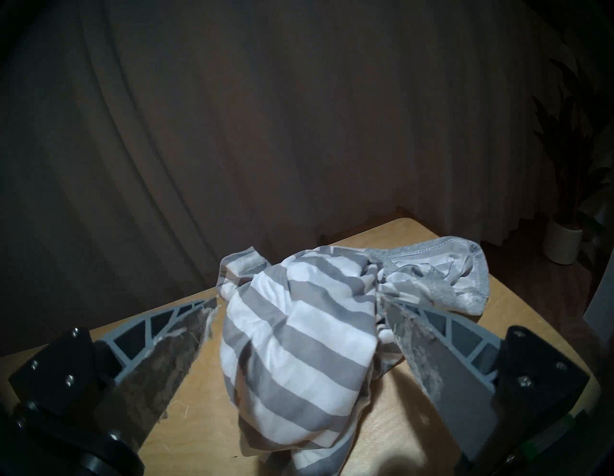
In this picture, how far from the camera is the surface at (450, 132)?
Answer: roughly 857 mm
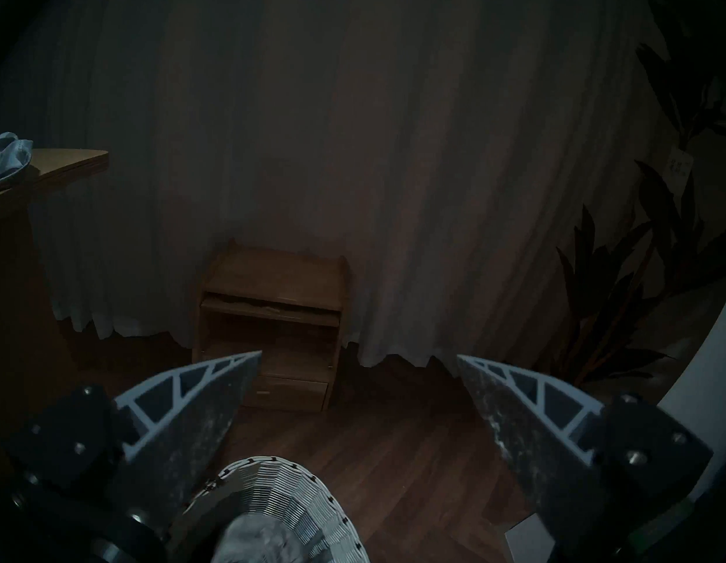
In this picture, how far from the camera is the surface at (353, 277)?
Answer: roughly 1030 mm
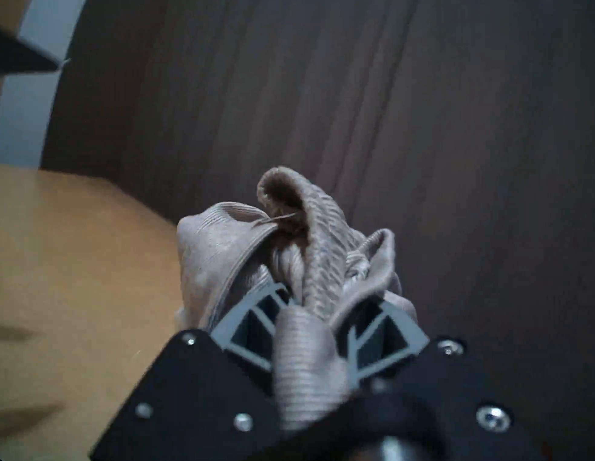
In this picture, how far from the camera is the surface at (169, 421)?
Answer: roughly 58 mm
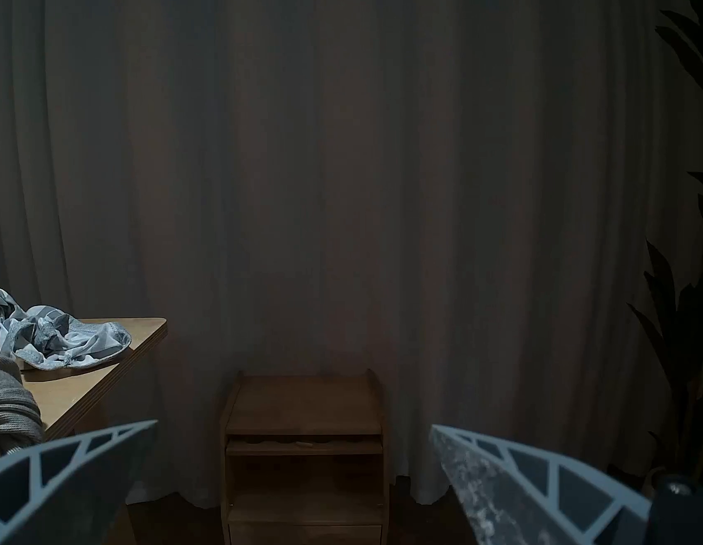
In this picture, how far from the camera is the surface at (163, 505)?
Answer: roughly 1099 mm
